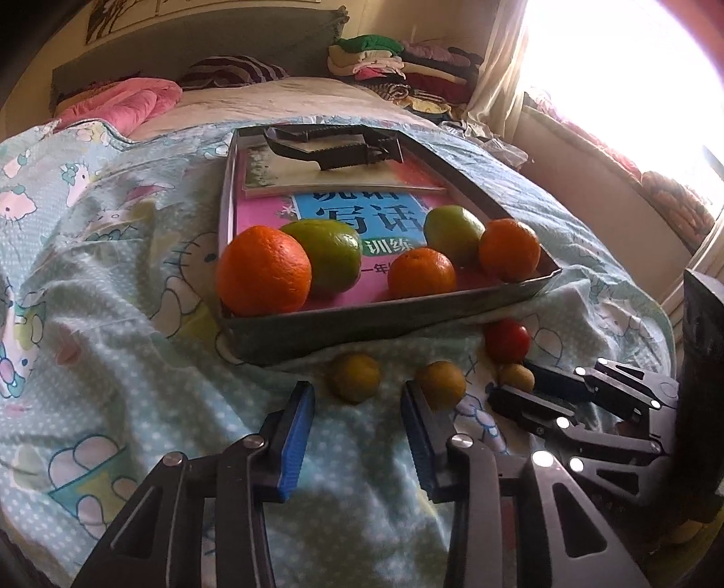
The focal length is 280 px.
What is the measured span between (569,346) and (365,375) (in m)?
0.169

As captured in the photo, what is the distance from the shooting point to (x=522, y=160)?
113.8 centimetres

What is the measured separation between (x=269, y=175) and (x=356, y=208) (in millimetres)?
90

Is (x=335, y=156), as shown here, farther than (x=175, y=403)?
Yes

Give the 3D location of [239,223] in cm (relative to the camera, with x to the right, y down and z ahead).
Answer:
(-8.9, -6.9, 18.5)

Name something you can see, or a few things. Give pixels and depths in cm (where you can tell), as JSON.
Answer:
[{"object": "bedsheet", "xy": [113, 344]}, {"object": "pink book", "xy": [393, 214], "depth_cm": 22.2}]

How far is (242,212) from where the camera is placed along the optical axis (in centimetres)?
19.4

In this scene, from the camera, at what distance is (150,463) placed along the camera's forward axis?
71 millimetres

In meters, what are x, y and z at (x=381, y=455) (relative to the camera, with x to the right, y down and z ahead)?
(0.010, 0.060, 0.109)

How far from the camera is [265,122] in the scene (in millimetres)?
339

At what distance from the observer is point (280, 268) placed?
100mm

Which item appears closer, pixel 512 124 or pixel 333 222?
pixel 333 222

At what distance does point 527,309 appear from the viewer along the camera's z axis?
16.9 cm

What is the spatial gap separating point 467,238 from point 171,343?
180mm

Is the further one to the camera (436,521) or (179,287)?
(179,287)

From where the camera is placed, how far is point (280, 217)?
196mm

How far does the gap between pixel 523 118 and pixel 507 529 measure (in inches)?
81.09

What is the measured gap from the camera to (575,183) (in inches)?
43.68
